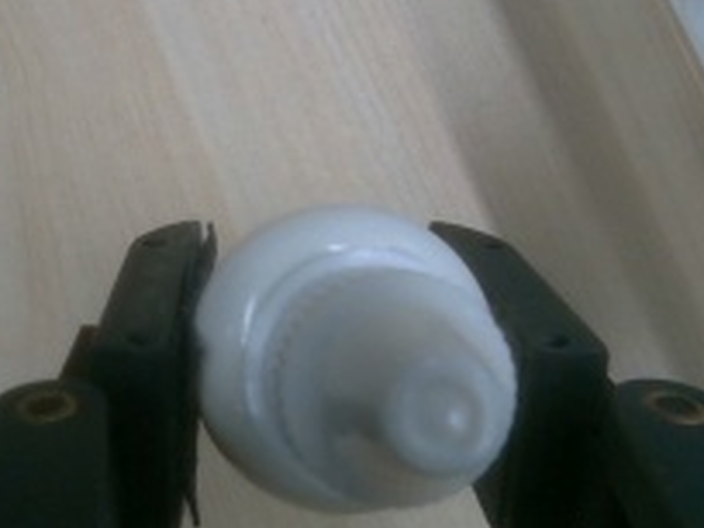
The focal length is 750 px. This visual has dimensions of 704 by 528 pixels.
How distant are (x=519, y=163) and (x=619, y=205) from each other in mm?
22

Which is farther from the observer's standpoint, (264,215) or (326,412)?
(264,215)

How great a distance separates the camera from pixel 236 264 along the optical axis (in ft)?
0.28

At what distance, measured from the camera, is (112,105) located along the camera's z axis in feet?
0.47

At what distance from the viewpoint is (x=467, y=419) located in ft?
0.22

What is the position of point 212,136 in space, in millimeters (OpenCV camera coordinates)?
(-28, -25, 147)

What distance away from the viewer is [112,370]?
0.238ft

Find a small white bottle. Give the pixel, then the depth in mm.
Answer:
(350, 357), 70 mm

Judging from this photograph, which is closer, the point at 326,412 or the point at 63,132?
the point at 326,412

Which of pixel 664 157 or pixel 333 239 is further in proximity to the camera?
pixel 664 157

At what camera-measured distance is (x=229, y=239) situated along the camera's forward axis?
14.6 centimetres

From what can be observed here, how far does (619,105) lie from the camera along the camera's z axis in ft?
0.54

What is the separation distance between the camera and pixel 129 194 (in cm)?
14.2

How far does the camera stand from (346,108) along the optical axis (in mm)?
153

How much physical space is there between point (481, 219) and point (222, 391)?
9.1 cm

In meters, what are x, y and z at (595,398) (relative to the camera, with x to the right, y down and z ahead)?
(0.023, 0.013, 0.078)

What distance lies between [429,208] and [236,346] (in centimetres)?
8.4

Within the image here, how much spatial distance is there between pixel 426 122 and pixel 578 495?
9.2 cm
